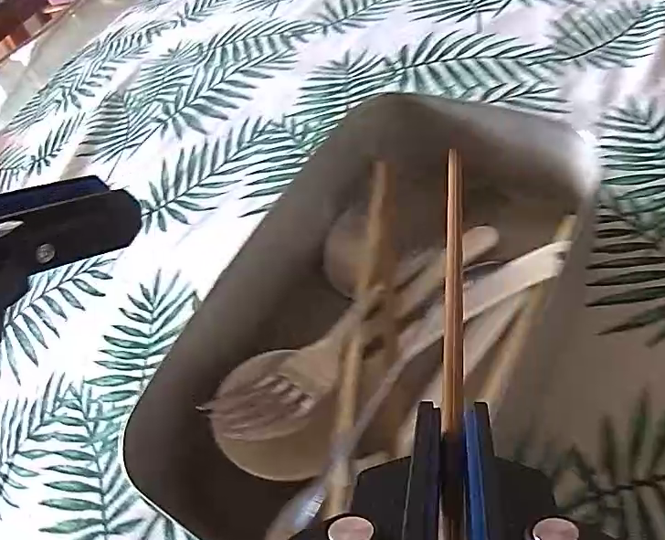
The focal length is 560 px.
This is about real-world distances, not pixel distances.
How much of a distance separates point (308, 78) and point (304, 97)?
0.83 inches

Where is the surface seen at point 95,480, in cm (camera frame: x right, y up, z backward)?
(-12.3, -10.1, -25.1)

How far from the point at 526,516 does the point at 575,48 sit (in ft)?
1.099

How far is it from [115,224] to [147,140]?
0.897 ft

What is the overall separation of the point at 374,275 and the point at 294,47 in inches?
10.35

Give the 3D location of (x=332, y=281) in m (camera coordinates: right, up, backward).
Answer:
(0.000, -0.006, -0.266)

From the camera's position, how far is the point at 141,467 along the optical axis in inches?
7.58

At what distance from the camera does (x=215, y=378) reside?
0.738 feet

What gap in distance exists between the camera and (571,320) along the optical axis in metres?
0.221

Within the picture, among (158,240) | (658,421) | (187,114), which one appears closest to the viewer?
(658,421)

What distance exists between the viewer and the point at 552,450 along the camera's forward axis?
19.3 cm

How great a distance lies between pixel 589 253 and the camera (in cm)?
22.9

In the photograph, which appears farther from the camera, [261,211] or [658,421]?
[261,211]

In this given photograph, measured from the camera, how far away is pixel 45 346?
1.043 ft

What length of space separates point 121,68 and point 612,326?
0.494 meters

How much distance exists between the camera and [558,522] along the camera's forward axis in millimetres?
76

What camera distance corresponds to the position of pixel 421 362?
0.215 metres

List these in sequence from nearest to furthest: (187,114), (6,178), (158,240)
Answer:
(158,240), (187,114), (6,178)

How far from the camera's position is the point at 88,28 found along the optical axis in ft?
2.143

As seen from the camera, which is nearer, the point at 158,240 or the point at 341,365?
the point at 341,365

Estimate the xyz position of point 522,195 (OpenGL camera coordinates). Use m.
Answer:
(0.090, 0.036, -0.256)

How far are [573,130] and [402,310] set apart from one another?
0.103m
